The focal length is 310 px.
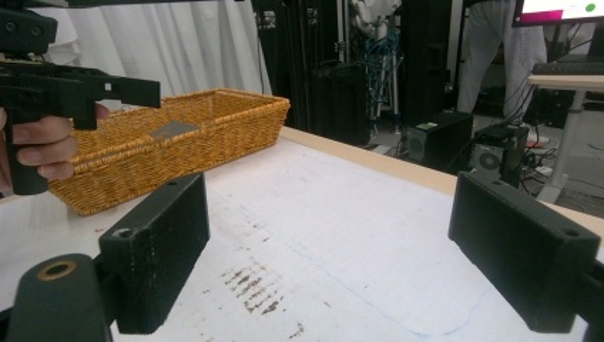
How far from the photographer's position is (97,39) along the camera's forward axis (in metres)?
1.551

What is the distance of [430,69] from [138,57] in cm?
189.8

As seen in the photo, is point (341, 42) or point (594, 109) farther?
point (341, 42)

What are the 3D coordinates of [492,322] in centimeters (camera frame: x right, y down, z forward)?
(14.3, 11.5, 23.1)

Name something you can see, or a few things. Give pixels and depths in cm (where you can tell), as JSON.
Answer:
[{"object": "sheet", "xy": [335, 235], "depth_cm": 34.2}, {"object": "cloth", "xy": [173, 128]}]

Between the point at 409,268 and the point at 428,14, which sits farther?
the point at 428,14

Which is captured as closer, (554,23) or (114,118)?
(114,118)

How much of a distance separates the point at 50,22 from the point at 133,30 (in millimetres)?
1650

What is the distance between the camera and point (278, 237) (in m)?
0.351

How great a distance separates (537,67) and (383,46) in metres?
1.287

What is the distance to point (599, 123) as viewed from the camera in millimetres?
1311

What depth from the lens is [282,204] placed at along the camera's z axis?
0.414 m

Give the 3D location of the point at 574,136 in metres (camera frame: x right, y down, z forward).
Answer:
(1.200, -0.150, 1.350)

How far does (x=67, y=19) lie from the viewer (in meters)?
1.453

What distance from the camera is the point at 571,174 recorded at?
1.661m

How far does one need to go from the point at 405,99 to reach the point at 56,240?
236.6 cm

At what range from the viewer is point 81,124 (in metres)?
0.276

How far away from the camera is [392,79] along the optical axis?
237.4 cm
